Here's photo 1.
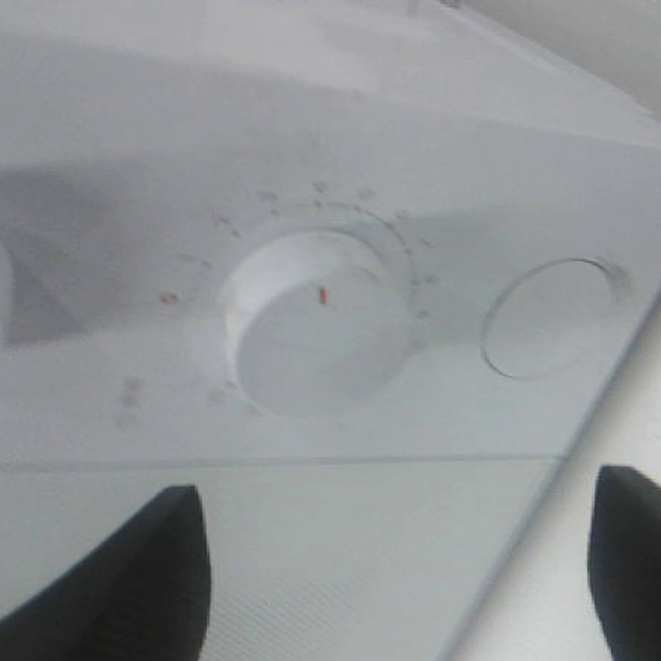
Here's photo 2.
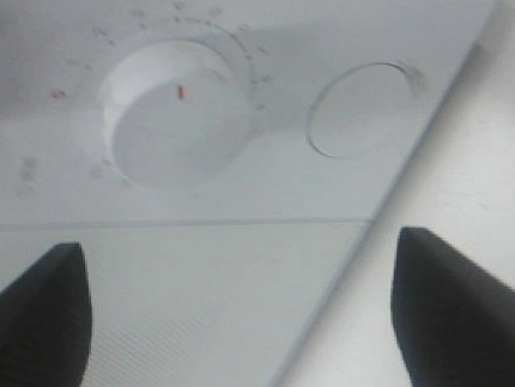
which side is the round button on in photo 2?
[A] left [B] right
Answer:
B
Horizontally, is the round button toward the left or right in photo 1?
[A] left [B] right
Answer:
B
